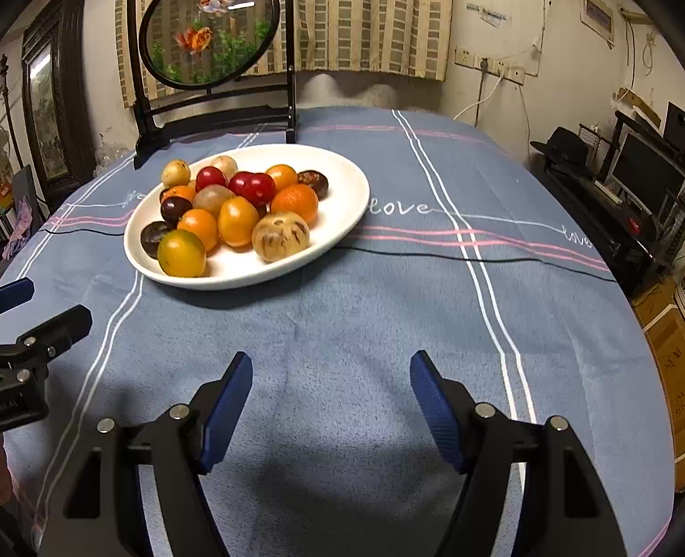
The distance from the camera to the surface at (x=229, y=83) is 34.1 inches.
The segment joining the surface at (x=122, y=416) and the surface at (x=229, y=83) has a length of 47.6 inches.
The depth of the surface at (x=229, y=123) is 18.4 inches.
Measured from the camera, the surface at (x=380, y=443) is 5.1 inches away.
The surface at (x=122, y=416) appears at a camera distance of 4.9 inches.
